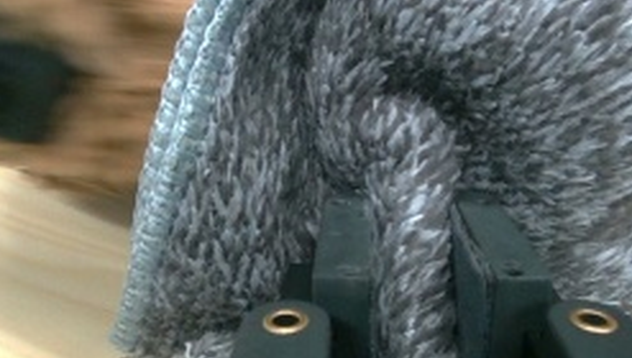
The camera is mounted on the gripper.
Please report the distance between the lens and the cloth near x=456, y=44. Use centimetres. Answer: 8.4 centimetres
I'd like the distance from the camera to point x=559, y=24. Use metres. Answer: 0.081 metres
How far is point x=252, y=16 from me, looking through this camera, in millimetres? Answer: 81 millimetres
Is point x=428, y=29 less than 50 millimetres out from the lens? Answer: No
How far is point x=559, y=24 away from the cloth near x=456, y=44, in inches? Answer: 0.6 inches
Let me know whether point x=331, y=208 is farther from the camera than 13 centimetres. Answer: No
